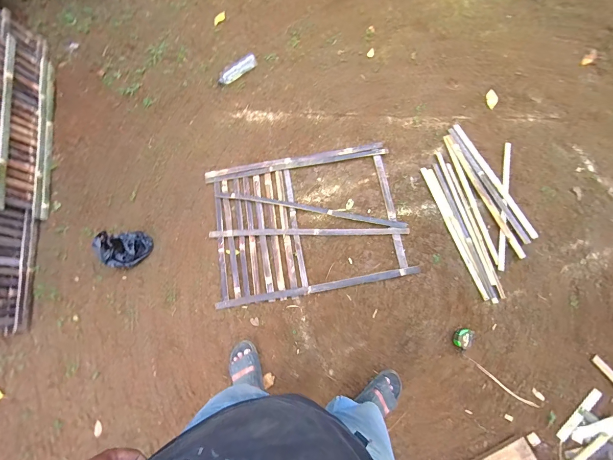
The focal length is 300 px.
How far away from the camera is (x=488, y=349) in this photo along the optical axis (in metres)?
1.231

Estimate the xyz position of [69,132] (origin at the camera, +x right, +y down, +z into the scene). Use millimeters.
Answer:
(-1221, -504, 1536)

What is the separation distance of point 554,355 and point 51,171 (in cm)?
243.5

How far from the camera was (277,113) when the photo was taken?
1.573 metres

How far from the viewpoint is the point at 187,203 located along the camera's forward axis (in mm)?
1444

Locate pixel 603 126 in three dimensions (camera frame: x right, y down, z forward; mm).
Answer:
(1547, -540, 1554)

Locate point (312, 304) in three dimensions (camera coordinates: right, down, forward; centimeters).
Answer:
(2.8, 32.3, 128.7)

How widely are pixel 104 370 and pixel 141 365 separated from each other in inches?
6.18

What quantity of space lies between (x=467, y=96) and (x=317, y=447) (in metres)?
1.839

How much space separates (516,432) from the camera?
44.61 inches

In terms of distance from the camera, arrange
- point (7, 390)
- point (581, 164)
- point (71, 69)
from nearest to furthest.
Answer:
point (7, 390) < point (581, 164) < point (71, 69)

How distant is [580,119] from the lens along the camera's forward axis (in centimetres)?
157.1

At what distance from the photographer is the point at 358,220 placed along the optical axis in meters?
1.367

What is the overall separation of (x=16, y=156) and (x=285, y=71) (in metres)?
1.367

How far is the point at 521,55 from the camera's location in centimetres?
168.0

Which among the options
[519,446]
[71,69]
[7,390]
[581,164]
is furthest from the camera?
[71,69]

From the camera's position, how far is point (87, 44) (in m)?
1.718

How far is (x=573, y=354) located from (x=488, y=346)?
1.140 ft

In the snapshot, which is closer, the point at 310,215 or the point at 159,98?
the point at 310,215

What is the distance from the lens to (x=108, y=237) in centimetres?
127.2

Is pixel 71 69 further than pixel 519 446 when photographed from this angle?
Yes

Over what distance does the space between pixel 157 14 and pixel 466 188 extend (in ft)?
6.498

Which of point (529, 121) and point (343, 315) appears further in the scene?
point (529, 121)
